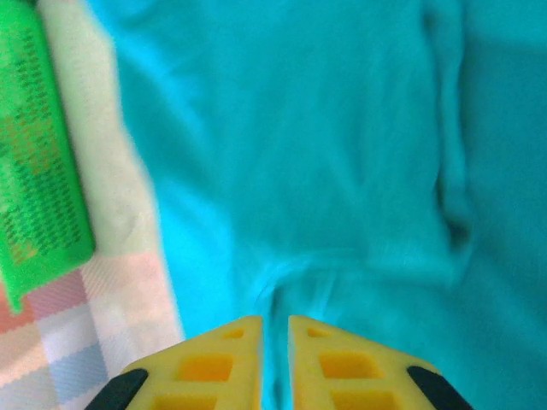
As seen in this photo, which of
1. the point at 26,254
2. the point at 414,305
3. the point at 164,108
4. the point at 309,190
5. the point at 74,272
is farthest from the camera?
the point at 74,272

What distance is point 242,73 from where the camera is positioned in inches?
5.74

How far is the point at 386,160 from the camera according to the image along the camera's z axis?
0.105 metres

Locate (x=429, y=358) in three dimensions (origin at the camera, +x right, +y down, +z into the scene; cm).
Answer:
(5.3, 5.0, 10.9)

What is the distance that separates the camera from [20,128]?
34.6 centimetres

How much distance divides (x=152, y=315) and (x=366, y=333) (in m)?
0.253

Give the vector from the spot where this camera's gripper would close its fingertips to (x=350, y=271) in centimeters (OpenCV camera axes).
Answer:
(2.9, -1.1, 3.2)

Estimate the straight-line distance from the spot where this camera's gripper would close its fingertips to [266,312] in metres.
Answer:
0.079

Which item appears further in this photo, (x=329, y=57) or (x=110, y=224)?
(x=110, y=224)

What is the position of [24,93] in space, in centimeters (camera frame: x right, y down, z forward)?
(-25.8, -11.9, 35.0)

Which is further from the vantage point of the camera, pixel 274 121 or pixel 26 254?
pixel 26 254

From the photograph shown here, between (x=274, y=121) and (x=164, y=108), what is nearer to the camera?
(x=274, y=121)

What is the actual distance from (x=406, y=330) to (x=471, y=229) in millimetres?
43

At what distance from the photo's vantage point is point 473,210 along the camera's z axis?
90 millimetres

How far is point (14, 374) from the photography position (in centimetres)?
57.3

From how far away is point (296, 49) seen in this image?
0.121 metres

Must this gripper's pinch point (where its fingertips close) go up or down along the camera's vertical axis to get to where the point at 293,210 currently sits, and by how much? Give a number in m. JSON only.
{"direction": "up", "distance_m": 0.033}

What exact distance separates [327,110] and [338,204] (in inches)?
1.33

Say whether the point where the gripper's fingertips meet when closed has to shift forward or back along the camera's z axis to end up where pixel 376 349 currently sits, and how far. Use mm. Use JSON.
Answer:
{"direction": "back", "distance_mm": 23}

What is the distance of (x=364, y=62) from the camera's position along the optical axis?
103 mm

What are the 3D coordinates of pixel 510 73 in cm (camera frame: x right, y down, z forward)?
(5.6, -3.1, 7.7)

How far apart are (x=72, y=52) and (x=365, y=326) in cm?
35.7

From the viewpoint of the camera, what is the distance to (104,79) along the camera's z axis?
0.899ft

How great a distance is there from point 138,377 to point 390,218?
0.084m

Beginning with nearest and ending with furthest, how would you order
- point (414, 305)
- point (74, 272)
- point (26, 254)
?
point (414, 305) → point (26, 254) → point (74, 272)

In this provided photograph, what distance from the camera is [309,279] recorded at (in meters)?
0.143

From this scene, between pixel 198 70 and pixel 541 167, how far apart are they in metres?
0.148
